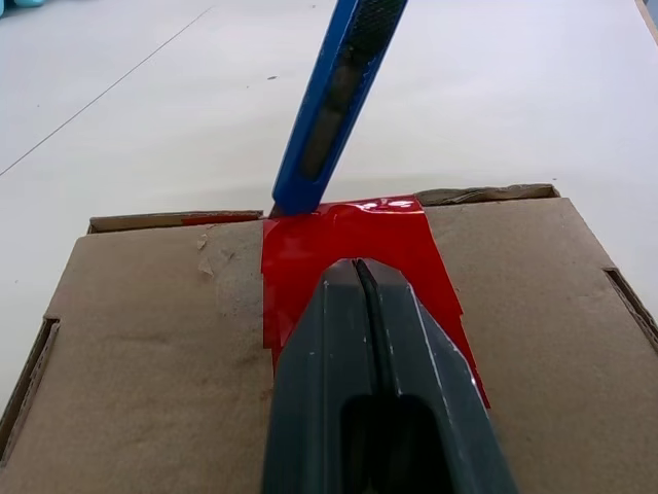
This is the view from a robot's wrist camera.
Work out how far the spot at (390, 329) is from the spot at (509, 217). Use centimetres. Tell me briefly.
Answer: Estimated: 7.3cm.
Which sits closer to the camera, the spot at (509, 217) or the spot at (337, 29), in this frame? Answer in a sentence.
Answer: It looks like the spot at (337, 29) is nearer.
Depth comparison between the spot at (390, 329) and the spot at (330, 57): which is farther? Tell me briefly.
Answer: The spot at (330, 57), I'd say.
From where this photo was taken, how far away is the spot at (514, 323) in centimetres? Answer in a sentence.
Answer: That's 9.9cm.
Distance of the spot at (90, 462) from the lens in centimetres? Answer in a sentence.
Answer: The depth is 7.9cm.
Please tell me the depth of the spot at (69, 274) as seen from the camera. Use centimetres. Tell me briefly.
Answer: 11.4cm from the camera.
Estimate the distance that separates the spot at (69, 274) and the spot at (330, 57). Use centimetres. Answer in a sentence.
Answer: I'd say 9.2cm.
